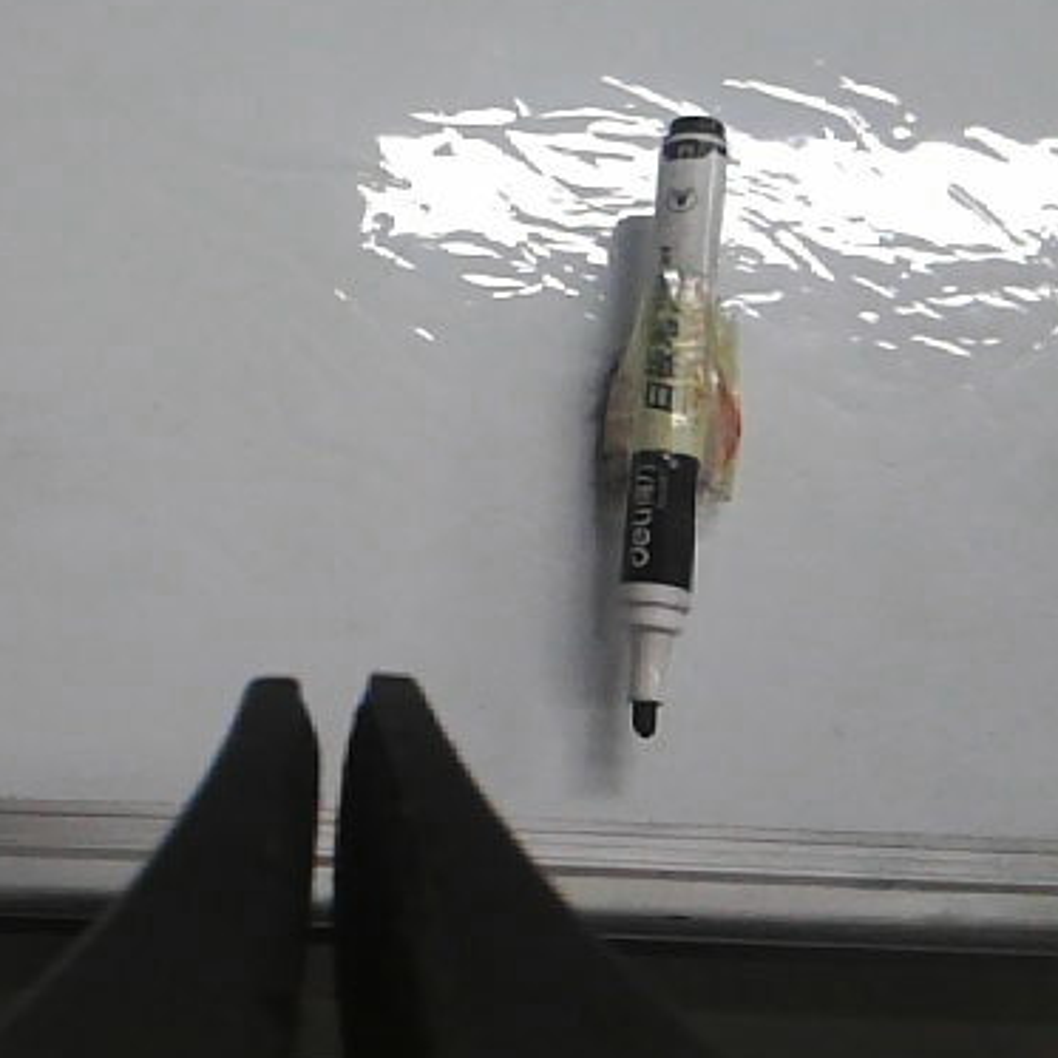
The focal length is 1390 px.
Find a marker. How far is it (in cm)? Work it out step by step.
Pixel: (665, 364)
Opposite edges: (639, 732), (686, 116)
Size in pixels = sqrt((686 - 639)^2 + (732 - 116)^2) = 618 px
Physical size ≈ 13.6 cm
Depth = focal length * physical size / size in pixels = 1390 * 13.6 / 618 = 30.6 cm
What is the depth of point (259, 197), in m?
0.33
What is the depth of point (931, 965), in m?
0.29
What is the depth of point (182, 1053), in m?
0.07
